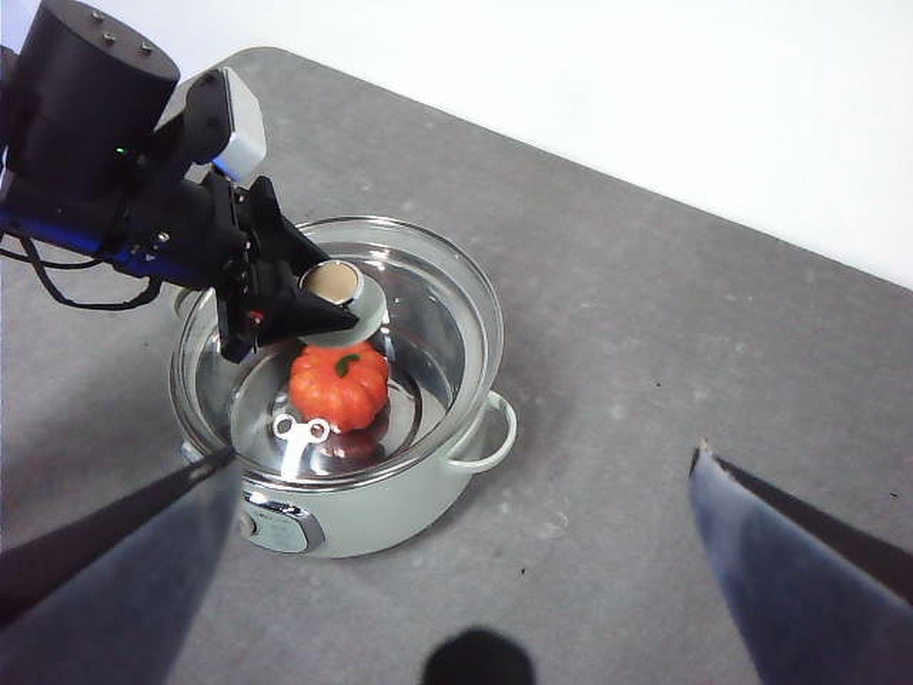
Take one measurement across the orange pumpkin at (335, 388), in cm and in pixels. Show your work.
Physical size ≈ 7.9 cm
Endpoints: (288, 388), (387, 388)
Size in pixels = 387 - 288 = 99 px
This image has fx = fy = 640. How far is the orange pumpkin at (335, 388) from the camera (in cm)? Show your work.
Distance from the camera = focal length × physical size / size in pixels = 640 × 7.9 / 99 = 51.1 cm
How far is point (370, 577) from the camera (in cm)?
51.4
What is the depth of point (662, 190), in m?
0.829
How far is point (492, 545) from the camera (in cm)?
53.3
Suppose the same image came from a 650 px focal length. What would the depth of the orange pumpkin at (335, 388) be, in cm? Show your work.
Distance from the camera = focal length × physical size / size in pixels = 650 × 7.9 / 99 = 51.9 cm
